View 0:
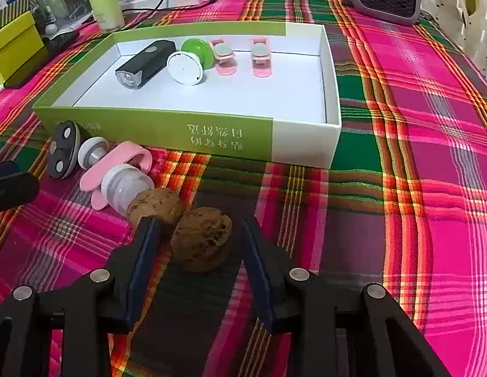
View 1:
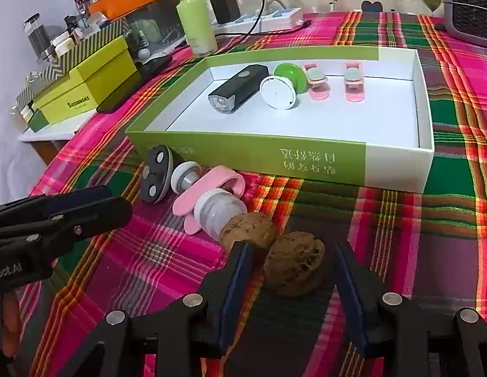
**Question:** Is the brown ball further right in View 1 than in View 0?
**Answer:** Yes.

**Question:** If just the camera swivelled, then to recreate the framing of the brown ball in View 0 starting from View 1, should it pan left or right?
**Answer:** Right.

